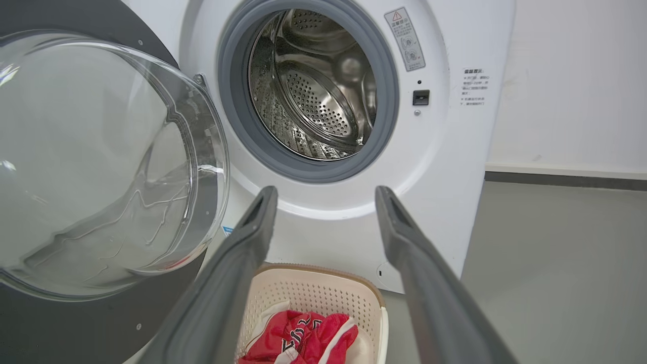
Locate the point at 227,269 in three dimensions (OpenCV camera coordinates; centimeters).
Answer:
(-2.7, 2.6, 7.2)

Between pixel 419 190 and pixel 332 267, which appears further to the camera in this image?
pixel 332 267

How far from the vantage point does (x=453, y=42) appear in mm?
300

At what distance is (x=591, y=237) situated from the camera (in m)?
0.666

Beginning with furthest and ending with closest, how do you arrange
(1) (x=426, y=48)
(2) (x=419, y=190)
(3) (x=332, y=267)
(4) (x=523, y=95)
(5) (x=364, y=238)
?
(4) (x=523, y=95) > (3) (x=332, y=267) > (5) (x=364, y=238) > (2) (x=419, y=190) > (1) (x=426, y=48)

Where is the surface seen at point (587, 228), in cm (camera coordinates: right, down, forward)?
(77.8, 14.2, 69.4)

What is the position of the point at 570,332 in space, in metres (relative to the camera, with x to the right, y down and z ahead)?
(0.516, 0.318, 0.484)

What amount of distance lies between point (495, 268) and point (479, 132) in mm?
484

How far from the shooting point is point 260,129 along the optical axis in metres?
0.564

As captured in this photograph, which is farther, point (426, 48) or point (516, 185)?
point (516, 185)

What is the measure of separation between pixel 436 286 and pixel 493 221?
88.3cm

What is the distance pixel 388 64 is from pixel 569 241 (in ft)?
2.475

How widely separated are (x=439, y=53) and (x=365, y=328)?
507 mm

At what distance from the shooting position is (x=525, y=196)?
855 mm

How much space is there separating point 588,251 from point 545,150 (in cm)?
35.6

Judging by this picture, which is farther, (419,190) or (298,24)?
(298,24)

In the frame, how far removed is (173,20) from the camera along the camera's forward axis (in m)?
0.420

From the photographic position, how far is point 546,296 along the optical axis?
1.829 feet

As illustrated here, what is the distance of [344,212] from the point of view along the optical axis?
20.59 inches

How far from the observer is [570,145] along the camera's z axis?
0.795m

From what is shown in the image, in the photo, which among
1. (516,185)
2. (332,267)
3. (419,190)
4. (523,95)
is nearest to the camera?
(419,190)

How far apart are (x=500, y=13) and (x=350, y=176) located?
0.316 meters

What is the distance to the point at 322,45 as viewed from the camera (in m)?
0.726
